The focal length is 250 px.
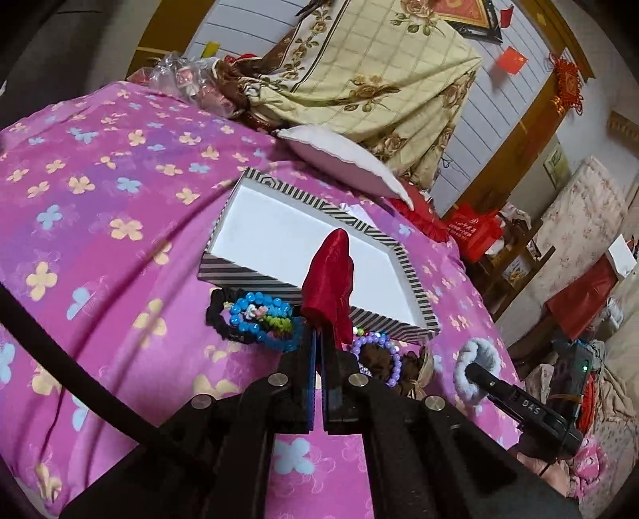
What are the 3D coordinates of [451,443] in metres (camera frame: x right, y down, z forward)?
(0.036, 0.047, 0.046)

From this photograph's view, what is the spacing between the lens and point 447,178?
1.273 m

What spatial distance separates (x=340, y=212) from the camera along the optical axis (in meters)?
0.442

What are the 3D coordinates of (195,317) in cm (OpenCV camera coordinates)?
(-10.9, 4.3, 19.4)

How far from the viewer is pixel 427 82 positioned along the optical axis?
79.4cm

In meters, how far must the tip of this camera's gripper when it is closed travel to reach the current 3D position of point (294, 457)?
0.112

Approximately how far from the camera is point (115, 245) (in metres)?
0.184

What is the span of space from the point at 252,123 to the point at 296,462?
98.0cm

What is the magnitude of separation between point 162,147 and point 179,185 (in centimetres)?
13.1

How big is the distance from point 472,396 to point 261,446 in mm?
254

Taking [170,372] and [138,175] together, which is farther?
[138,175]

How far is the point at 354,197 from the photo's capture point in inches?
26.13

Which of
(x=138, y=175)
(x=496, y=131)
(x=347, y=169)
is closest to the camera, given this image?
(x=138, y=175)

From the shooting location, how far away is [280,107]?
0.761 meters

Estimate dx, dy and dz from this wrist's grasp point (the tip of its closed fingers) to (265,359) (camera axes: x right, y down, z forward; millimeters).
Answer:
(-47, 46, 74)

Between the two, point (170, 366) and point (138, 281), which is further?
point (138, 281)

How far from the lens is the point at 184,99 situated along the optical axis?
60.8 cm

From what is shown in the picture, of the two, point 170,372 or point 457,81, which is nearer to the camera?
point 170,372

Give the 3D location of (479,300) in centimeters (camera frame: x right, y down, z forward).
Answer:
(56.5, 11.2, 73.4)

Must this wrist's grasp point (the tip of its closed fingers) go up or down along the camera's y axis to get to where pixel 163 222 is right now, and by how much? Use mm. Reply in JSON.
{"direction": "up", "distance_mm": 89}

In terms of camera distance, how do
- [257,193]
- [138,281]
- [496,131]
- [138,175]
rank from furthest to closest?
[496,131]
[257,193]
[138,175]
[138,281]

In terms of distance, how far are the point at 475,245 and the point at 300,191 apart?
119.1cm

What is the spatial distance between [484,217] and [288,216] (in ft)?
4.504

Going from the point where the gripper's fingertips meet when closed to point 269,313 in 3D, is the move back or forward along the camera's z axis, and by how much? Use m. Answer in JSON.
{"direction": "forward", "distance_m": 0.090}

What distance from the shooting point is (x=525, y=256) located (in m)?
1.092

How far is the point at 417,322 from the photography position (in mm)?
365

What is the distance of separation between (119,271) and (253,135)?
56.7 centimetres
